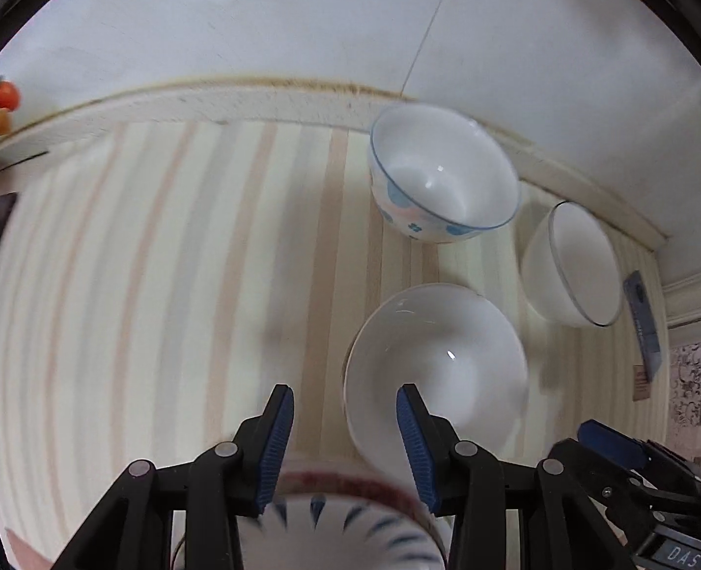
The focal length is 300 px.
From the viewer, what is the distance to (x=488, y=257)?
26.2cm

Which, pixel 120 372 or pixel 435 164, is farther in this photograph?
pixel 435 164

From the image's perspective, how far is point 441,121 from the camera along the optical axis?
0.813 ft

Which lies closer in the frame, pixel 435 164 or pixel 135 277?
pixel 135 277

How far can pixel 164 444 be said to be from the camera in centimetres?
16.7

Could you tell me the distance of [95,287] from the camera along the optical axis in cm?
19.1

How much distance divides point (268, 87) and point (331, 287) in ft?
0.65

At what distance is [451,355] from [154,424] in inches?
9.25

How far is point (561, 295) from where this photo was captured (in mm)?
223

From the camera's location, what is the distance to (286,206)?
0.791 feet

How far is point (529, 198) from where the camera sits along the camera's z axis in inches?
11.85

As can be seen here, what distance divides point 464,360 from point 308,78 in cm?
28.1

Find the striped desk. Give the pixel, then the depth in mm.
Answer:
[145, 298], 198 mm

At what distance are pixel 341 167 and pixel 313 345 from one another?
16.0 cm

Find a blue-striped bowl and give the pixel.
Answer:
(341,554)

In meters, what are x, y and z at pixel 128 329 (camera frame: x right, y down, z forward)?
(-0.173, 0.031, 0.188)

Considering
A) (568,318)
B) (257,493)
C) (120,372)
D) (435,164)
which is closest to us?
(257,493)

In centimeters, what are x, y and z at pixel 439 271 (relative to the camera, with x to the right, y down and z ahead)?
(7.5, -1.2, 24.7)

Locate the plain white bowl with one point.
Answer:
(439,362)

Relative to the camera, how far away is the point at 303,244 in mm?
233
